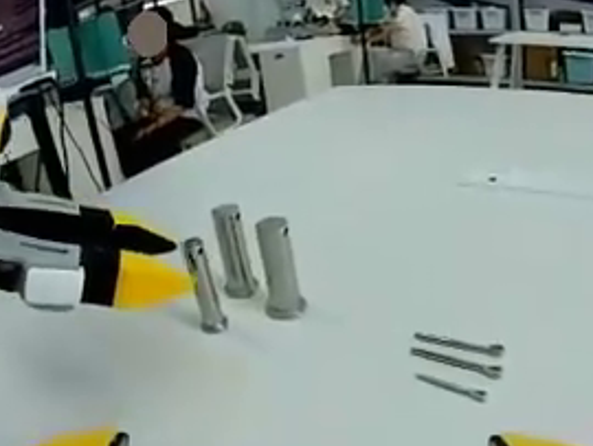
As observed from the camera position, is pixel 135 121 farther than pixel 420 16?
No

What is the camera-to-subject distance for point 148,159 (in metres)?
2.244

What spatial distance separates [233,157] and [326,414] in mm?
501

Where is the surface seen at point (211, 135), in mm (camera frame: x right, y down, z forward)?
(-448, -470, 2426)

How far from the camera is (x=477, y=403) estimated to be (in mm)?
207

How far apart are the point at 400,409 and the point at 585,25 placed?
507.4 cm

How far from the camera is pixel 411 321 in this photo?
0.906 ft

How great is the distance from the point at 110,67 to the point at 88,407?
1705 millimetres

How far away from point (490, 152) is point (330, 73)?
130.33 inches

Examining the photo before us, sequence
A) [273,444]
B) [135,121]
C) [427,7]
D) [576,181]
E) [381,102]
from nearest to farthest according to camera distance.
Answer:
[273,444] < [576,181] < [381,102] < [135,121] < [427,7]

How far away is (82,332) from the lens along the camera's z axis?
0.999 feet

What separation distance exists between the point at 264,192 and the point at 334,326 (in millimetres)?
262

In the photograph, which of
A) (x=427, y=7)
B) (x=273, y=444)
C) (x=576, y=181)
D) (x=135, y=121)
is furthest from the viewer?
(x=427, y=7)

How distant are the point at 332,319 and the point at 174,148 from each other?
7.128 ft

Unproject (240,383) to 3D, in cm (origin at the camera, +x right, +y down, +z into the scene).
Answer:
(-3.1, 8.8, 24.5)

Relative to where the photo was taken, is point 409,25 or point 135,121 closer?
point 135,121

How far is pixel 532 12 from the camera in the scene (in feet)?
13.367

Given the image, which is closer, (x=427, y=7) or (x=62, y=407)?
(x=62, y=407)

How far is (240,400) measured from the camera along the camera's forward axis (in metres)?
0.232

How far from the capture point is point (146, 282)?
24.1cm

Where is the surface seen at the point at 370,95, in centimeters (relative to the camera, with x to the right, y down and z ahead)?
(16.5, -28.5, 100.7)

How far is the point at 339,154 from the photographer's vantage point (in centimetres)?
60.9

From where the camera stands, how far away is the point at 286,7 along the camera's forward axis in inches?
206.72
